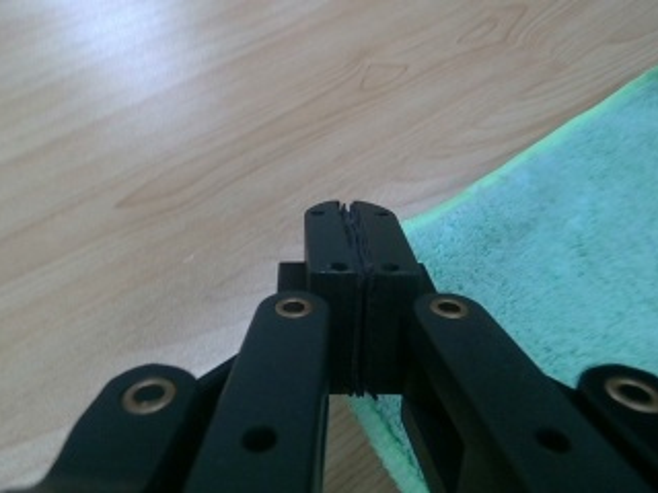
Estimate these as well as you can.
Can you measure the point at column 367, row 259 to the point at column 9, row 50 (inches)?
8.8 inches.
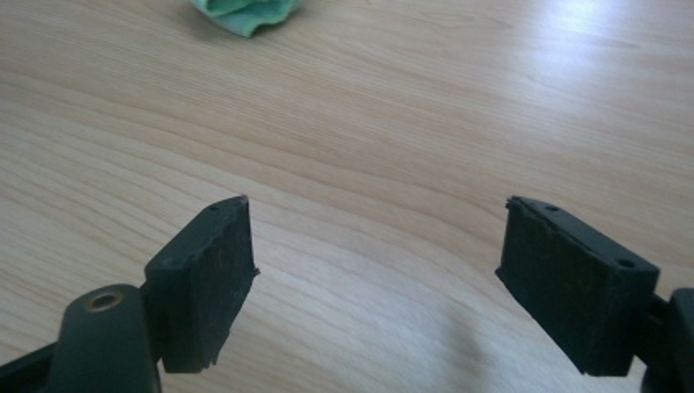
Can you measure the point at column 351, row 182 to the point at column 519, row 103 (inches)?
4.0 inches.
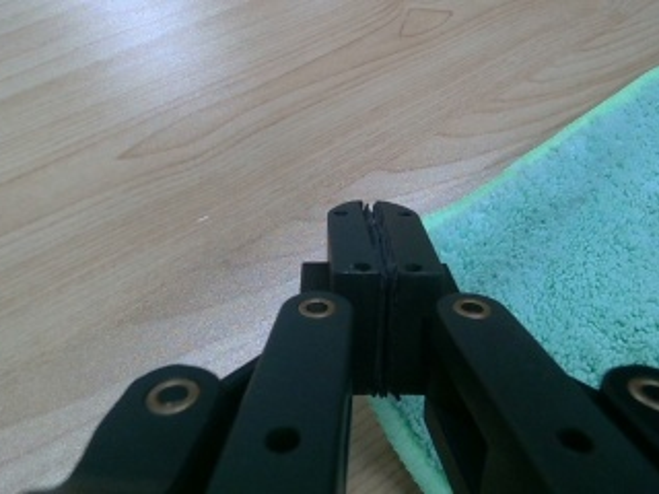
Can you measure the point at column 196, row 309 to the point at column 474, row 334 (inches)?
3.5 inches.
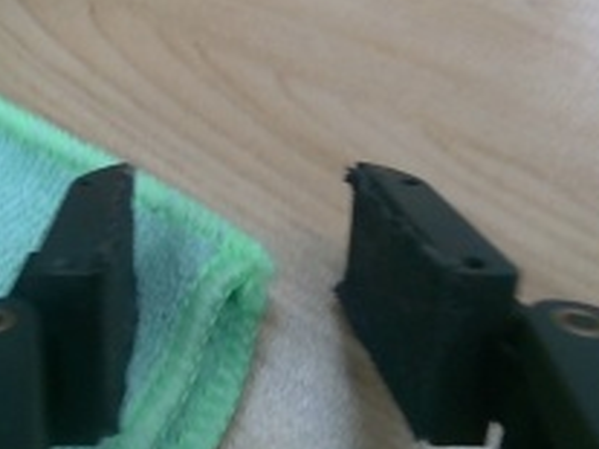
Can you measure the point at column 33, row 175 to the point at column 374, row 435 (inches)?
2.8 inches.
